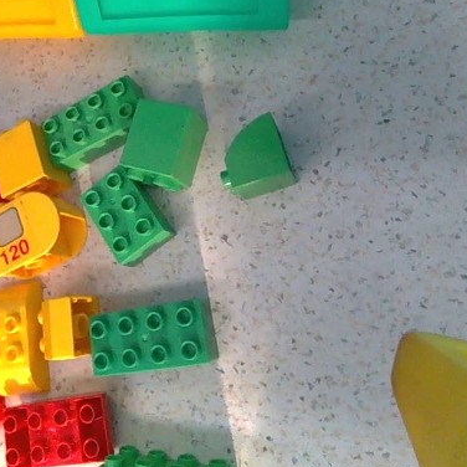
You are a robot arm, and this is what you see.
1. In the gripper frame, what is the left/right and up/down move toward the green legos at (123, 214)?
In the gripper frame, pointing the fingers straight at the green legos at (123, 214) calls for a shift of 2.3 cm left and 6.4 cm down.
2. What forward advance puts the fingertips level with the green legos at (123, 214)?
The green legos at (123, 214) is 16.3 cm ahead.
